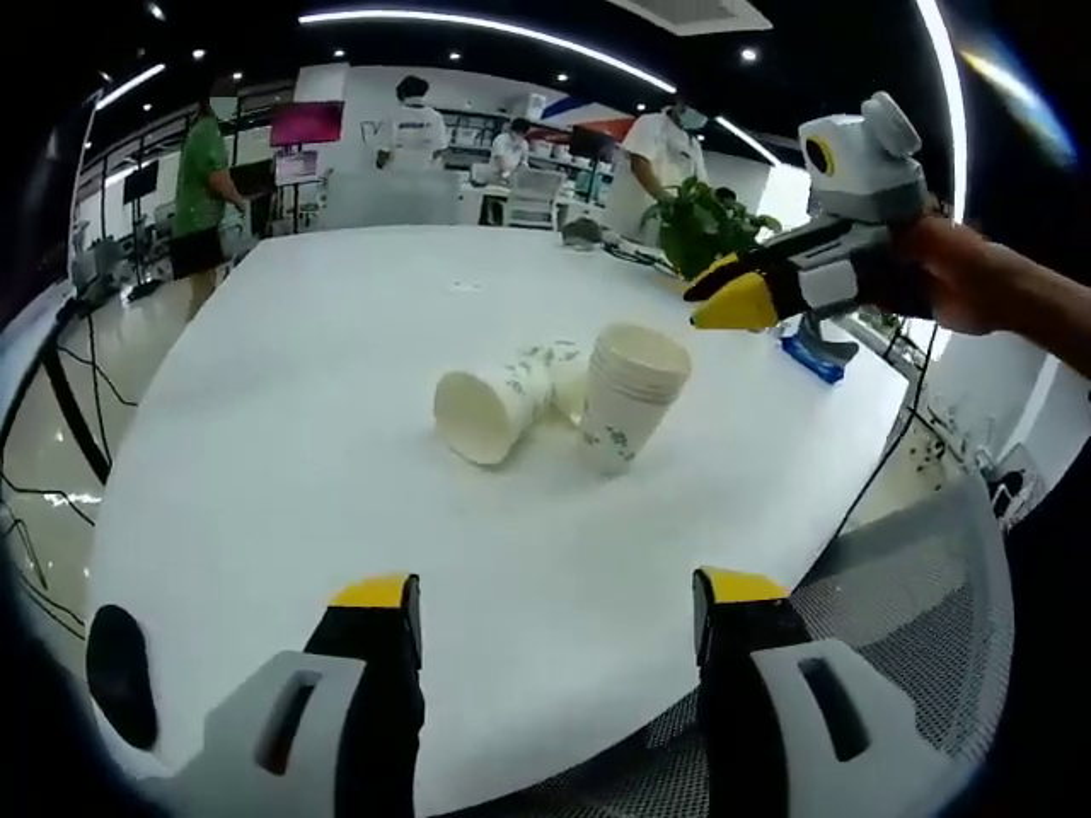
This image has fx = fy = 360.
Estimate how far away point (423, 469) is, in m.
0.260
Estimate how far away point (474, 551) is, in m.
0.216
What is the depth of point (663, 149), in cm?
121.5
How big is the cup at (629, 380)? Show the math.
True size ≈ 12.1 cm
Opposite edges: (583, 458), (658, 332)
Size in pixels = √((658 - 583)² + (458 - 332)²) = 147 px
